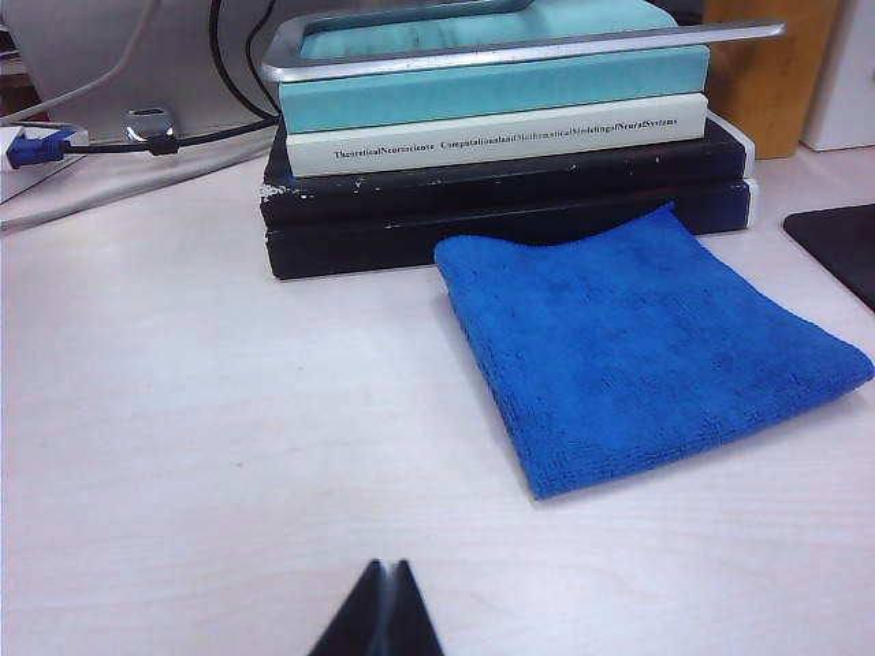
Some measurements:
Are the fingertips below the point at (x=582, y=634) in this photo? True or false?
False.
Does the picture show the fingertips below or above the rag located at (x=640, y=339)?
The fingertips appear below the rag located at (x=640, y=339) in the picture.
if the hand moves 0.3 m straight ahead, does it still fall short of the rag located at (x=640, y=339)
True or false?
false
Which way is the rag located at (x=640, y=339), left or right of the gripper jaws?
Right, I think.
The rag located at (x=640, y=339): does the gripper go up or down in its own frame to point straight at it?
It's down.
